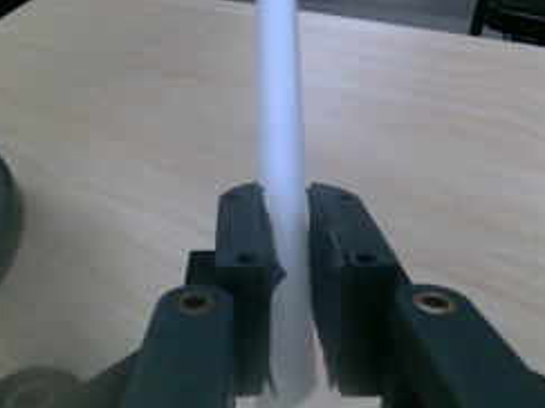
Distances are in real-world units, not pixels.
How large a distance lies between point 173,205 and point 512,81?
0.228m

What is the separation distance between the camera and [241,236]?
86mm

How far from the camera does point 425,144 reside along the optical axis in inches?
11.51

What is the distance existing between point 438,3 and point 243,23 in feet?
4.972

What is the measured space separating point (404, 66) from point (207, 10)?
0.649 ft

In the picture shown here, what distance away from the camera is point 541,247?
0.237m

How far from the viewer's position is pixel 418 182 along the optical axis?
27.3cm

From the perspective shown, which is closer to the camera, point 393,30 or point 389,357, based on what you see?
point 389,357

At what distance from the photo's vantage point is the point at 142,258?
26.3cm

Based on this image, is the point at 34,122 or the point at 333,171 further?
the point at 34,122

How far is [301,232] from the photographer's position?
106 millimetres

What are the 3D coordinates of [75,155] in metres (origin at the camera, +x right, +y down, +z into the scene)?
(-0.137, -0.033, 0.329)

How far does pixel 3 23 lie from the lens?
0.488 metres

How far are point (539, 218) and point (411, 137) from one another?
0.274 feet

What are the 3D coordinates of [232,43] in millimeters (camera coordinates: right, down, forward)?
(-34, -132, 397)

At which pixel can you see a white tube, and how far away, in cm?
[281, 137], 11.6 cm

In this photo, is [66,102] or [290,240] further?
[66,102]

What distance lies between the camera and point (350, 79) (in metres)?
0.343
